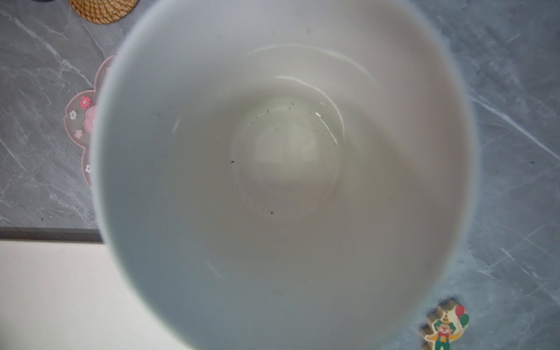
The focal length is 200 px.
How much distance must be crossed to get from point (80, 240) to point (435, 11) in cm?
46.6

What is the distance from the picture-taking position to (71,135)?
242mm

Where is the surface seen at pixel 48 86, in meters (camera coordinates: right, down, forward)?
(-0.282, -0.098, 0.246)

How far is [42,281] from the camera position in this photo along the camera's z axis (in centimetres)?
24.5

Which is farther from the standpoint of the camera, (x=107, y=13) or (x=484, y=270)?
(x=107, y=13)

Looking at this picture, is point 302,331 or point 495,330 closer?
point 302,331

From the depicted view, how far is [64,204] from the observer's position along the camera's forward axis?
0.801 feet

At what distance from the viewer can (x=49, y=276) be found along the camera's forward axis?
244 millimetres

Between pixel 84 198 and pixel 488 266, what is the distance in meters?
0.450

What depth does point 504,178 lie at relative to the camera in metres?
0.193

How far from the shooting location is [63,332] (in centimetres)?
24.2

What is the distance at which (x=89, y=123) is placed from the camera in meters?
0.238

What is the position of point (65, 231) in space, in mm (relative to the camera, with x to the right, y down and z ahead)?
(-258, 72, 244)

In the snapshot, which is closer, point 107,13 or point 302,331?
point 302,331

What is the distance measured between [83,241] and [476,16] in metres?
0.492

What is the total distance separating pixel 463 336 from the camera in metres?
0.197

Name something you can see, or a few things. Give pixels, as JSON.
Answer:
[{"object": "lavender cup", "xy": [285, 158]}]

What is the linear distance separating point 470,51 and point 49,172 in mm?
495
